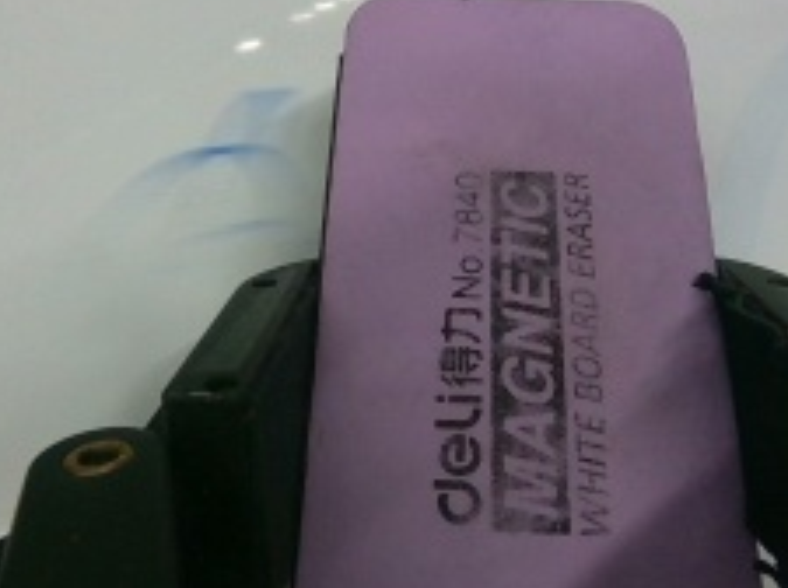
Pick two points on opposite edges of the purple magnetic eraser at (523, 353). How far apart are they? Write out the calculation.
True span ~ 4.4 cm
Edge pixels: (320, 353), (719, 353)
Apparent span = 719 - 320 = 399 px
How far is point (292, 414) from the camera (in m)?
0.076
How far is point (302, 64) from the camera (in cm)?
14.4
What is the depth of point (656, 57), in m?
0.098
